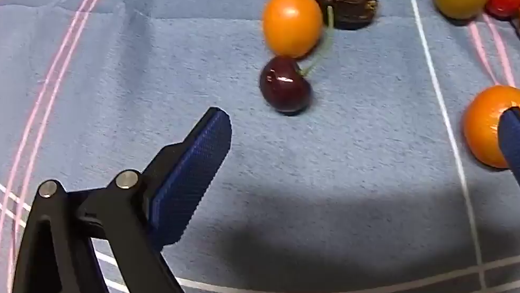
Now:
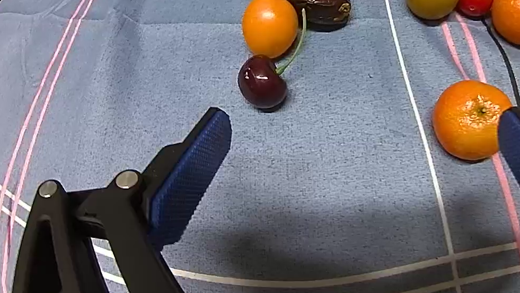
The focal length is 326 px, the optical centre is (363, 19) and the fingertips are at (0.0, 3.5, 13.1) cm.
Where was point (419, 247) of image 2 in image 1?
[448, 257]
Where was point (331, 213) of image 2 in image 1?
[357, 223]
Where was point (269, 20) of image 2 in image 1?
[293, 17]
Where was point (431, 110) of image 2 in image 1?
[461, 115]
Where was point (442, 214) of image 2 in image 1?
[471, 222]
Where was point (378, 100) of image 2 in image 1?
[406, 104]
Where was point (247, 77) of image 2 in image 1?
[269, 79]
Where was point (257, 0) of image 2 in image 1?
out of view
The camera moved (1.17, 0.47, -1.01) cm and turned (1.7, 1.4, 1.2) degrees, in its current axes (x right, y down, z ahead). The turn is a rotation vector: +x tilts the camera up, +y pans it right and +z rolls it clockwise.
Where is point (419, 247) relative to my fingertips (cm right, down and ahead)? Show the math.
Match in image 1: (448, 257)
Lens distortion: too large to triangulate
Estimated depth ≈ 12.3 cm
Right of the camera ≈ 2.6 cm
Down from the camera ≈ 10.6 cm
Offset = (right, down, depth) − fingertips = (2.6, 10.6, 12.3) − (0.0, 3.5, 13.1) = (2.6, 7.1, -0.8) cm
Would the fingertips close on that exact spot? no
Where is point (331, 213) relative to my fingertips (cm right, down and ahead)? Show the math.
Match in image 1: (357, 223)
Lens distortion: too large to triangulate
Estimated depth ≈ 13.6 cm
Right of the camera ≈ -1.5 cm
Down from the camera ≈ 9.3 cm
Offset = (right, down, depth) − fingertips = (-1.5, 9.3, 13.6) − (0.0, 3.5, 13.1) = (-1.5, 5.8, 0.5) cm
Would the fingertips close on that exact spot? no
